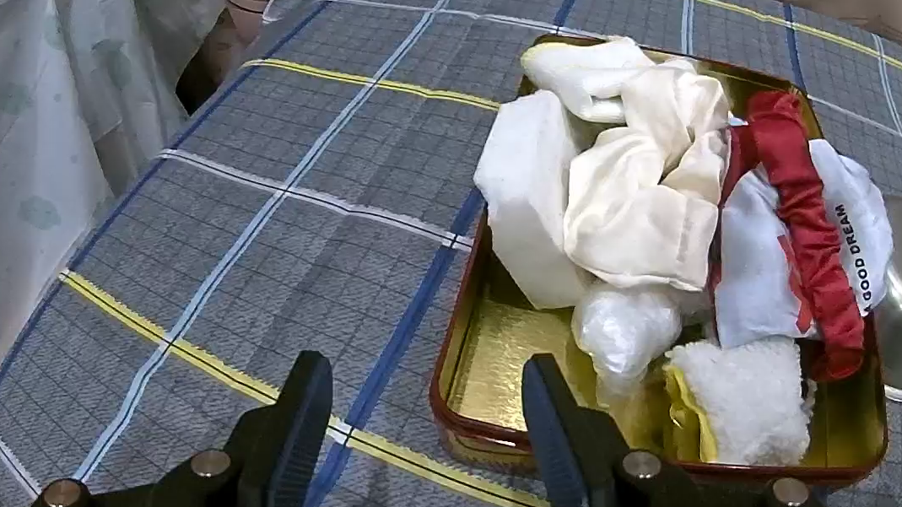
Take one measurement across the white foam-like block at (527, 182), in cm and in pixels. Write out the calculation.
True size ≈ 9.1 cm
Opposite edges: (521, 97), (537, 308)
Size in pixels = √((537 - 521)² + (308 - 97)²) = 212 px
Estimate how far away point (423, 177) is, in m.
0.288
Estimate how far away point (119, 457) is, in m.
0.190
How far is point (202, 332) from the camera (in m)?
0.233
